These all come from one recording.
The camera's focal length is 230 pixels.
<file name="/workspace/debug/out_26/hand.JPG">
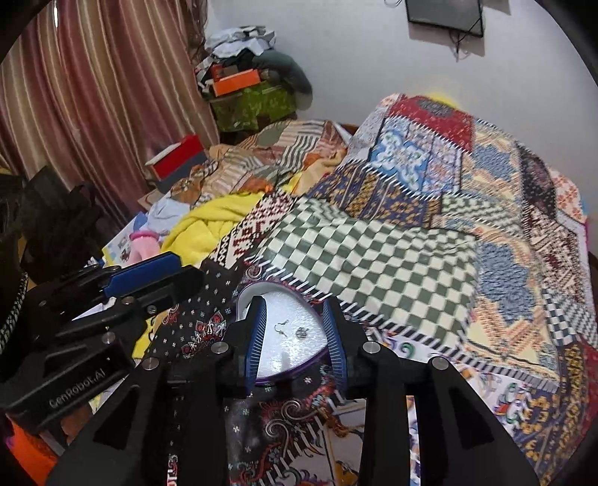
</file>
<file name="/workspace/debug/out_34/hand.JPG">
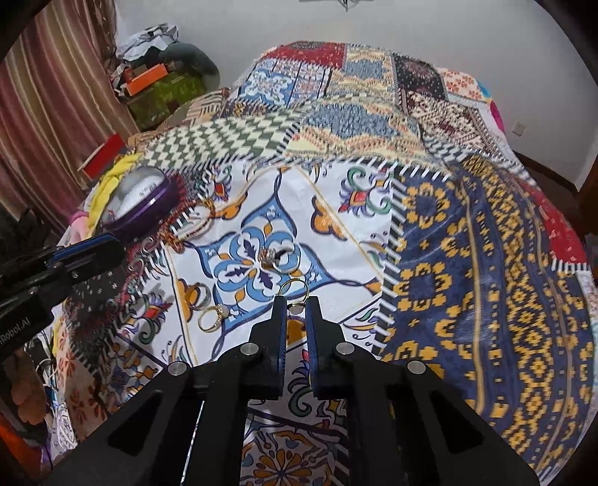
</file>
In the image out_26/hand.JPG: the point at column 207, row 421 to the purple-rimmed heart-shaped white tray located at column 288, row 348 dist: 153 mm
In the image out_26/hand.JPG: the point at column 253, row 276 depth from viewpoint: 258 mm
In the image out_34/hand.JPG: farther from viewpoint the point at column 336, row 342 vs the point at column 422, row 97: the point at column 422, row 97
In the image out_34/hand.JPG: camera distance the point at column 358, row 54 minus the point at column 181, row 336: 335 mm
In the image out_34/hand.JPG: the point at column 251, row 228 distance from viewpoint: 193 mm
